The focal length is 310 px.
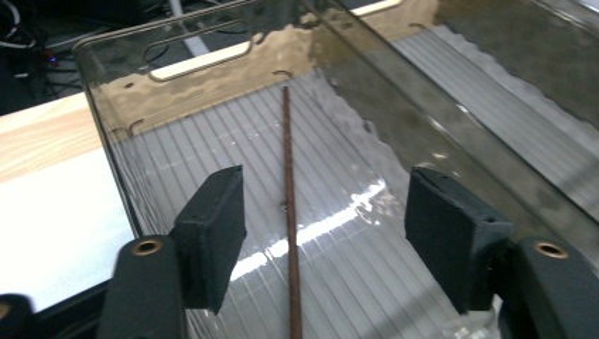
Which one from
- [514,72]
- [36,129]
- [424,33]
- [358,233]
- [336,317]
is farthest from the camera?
[424,33]

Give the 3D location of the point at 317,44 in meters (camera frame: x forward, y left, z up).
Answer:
(0.238, -0.014, 0.097)

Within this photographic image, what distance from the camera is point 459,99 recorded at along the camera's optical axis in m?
0.282

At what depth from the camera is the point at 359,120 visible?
0.738 feet

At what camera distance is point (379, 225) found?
21.0 centimetres

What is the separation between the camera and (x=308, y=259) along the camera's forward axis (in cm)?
19.5

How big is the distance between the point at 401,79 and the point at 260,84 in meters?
0.129

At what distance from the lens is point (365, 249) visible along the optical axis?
0.200 metres

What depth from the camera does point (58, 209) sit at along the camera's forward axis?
0.206m

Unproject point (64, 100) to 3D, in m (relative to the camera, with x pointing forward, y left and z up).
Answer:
(0.260, 0.202, 0.059)

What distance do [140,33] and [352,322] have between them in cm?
22.8

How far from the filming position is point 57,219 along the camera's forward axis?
0.662 ft

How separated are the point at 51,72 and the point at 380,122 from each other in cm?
136.5

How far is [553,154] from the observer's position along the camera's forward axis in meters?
0.252

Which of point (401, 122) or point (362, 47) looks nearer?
point (401, 122)

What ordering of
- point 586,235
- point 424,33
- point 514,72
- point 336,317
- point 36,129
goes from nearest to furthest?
1. point 586,235
2. point 336,317
3. point 36,129
4. point 514,72
5. point 424,33

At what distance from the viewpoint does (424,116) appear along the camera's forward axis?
0.171 m

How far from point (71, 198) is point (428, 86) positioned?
0.808 feet

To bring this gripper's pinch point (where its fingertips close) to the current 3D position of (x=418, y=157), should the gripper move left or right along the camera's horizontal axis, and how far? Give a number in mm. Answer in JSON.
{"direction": "right", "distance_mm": 63}

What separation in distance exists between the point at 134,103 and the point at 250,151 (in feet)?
0.319

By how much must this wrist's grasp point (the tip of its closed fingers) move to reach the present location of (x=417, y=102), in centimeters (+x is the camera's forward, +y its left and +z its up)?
(6.2, -5.8, 4.6)

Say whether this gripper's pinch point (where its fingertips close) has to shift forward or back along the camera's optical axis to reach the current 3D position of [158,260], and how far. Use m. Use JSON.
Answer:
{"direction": "back", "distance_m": 0.050}

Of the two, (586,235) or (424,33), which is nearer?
(586,235)

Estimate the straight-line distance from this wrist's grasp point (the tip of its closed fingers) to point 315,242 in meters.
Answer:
0.097

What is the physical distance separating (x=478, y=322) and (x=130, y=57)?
28.2 cm

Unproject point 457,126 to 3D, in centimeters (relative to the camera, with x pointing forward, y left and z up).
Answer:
(17.5, -9.0, 2.5)

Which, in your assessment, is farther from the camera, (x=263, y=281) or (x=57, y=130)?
(x=57, y=130)
